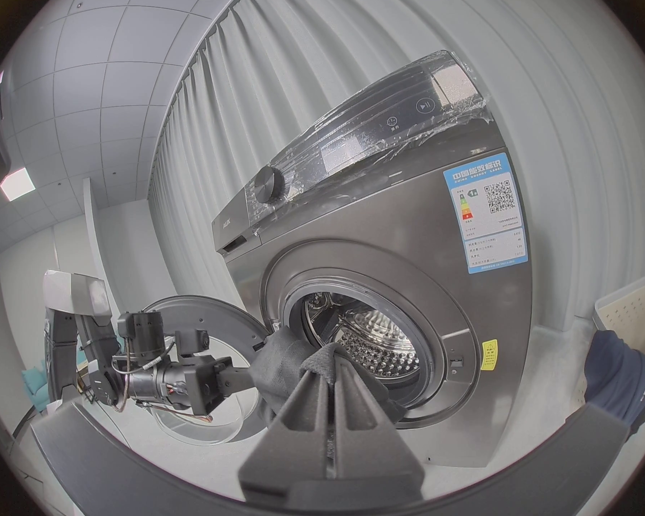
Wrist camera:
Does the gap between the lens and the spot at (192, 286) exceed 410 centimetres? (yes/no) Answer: No.
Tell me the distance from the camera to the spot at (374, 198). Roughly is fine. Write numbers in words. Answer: Twenty-one centimetres.
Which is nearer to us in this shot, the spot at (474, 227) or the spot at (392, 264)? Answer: The spot at (474, 227).
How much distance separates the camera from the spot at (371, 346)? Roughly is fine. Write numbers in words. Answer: Fifty-six centimetres.
